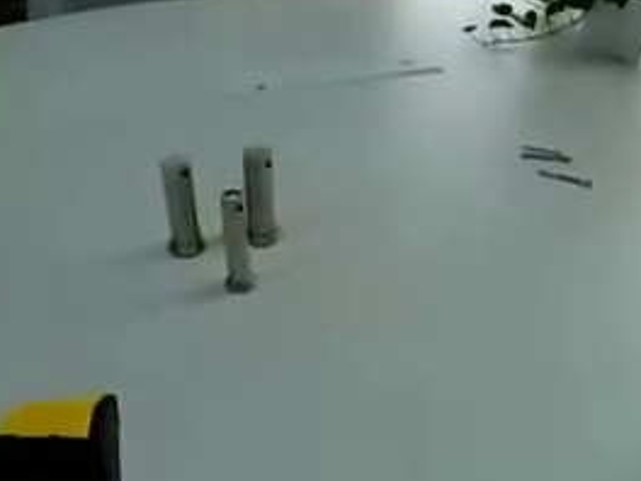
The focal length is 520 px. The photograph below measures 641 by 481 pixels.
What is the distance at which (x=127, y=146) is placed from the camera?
1.460 ft

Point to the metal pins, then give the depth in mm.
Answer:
[236,244], 286 mm

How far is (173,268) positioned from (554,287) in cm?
24.5

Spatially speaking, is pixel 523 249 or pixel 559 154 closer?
pixel 523 249

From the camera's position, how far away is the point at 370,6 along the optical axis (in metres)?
0.97

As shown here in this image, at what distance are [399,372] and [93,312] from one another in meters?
0.18

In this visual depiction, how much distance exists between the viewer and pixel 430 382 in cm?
25.2

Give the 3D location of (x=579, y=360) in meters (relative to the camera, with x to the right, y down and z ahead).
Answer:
(0.142, 0.072, 0.258)

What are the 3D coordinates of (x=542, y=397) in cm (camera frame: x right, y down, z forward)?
(11.2, 8.4, 24.0)

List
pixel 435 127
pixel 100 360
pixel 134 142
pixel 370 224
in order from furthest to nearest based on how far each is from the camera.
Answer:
pixel 435 127 > pixel 134 142 > pixel 370 224 > pixel 100 360

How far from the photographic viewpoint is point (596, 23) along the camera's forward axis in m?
0.78

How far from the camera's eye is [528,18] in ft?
2.31

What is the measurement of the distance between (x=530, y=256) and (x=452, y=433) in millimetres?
157

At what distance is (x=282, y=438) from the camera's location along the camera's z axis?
0.23m

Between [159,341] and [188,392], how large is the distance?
0.130 feet

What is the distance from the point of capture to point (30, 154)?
0.43 metres

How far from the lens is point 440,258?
33.2 cm

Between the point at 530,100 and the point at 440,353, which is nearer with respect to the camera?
the point at 440,353
